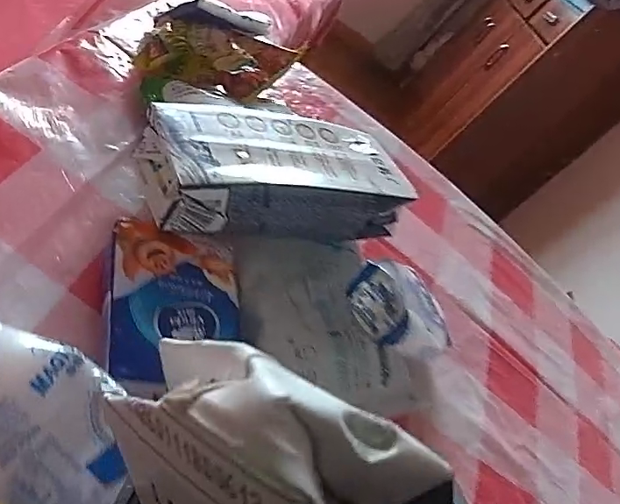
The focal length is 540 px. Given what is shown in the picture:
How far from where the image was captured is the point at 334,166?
25.3cm

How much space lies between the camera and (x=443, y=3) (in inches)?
86.54

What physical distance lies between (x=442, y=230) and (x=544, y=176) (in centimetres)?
129.5

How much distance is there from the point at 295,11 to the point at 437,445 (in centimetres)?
83.6

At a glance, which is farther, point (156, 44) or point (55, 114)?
point (156, 44)

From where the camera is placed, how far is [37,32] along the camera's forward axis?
441mm

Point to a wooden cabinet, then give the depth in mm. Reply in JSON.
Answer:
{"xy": [545, 71], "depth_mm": 1321}

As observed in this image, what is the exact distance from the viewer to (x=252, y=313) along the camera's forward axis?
223mm

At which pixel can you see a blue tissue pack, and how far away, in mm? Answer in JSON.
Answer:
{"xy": [167, 308], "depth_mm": 193}

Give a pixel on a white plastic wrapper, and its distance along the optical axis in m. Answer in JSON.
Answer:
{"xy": [27, 430], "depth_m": 0.138}

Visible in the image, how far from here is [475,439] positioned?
0.950 ft

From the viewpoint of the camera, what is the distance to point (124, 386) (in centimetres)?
16.7

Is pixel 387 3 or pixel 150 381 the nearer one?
pixel 150 381

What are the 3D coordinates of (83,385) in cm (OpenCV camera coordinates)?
(-6.9, 3.9, 15.1)

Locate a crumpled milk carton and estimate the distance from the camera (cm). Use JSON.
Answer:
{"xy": [273, 465], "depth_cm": 7.4}

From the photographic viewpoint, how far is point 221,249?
228 millimetres

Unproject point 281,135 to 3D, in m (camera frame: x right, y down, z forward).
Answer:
(-0.013, -0.055, 0.250)

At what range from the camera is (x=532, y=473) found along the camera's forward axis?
0.997 feet

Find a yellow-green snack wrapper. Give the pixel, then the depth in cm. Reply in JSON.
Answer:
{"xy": [211, 62], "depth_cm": 30.1}

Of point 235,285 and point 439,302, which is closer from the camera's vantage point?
point 235,285

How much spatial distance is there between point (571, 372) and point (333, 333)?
28.4cm

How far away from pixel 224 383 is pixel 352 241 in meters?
0.20
